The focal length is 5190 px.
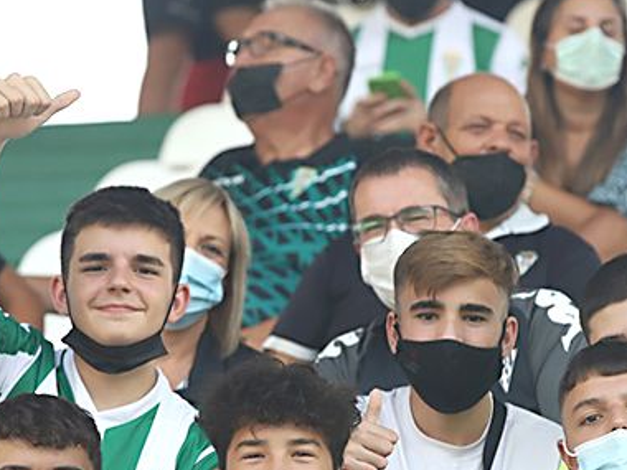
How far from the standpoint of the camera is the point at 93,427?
7.42 m

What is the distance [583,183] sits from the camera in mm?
11469

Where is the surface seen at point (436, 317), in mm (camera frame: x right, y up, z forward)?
(190, -127, 8006)

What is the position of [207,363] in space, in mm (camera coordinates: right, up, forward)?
(-191, -231, 9327)

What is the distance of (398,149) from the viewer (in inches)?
378

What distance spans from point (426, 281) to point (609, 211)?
3.01 metres

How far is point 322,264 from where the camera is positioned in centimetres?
1002

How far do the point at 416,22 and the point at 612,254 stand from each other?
8.01 feet

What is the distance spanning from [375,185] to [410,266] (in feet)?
4.17

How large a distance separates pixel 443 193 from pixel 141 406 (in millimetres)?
1317

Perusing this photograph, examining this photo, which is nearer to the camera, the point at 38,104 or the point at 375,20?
the point at 38,104

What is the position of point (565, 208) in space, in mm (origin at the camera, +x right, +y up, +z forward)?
(537, 56, 11070)

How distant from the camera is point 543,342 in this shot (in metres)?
8.58

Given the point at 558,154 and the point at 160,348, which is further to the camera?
the point at 558,154

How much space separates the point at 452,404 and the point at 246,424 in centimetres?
82

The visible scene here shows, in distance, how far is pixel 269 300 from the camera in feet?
36.2

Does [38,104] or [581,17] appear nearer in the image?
[38,104]

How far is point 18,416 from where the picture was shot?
7340mm

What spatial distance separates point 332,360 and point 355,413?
1.28 meters

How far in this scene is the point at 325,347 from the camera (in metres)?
9.59

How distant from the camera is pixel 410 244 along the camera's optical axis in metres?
8.91
